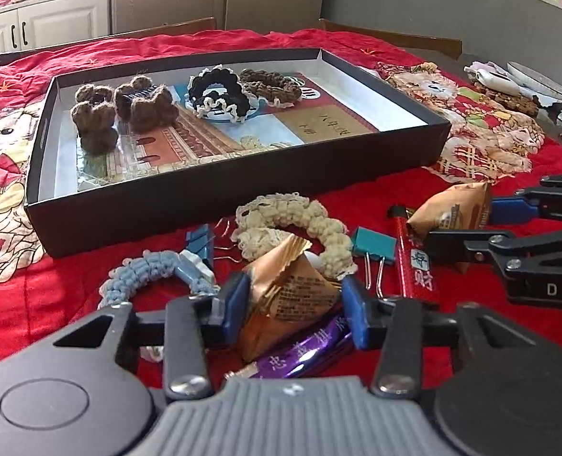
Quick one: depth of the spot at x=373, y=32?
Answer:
~0.813 m
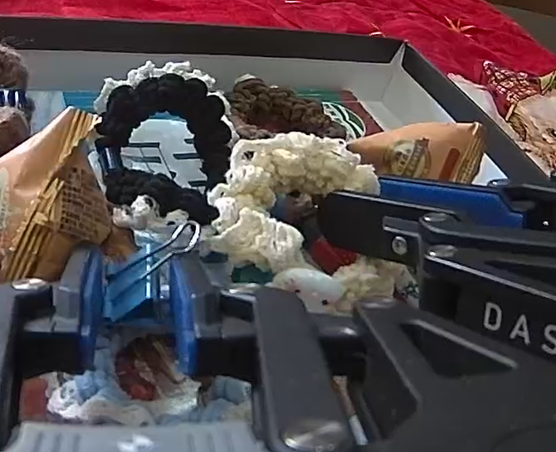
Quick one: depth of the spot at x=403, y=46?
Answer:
~0.332 m
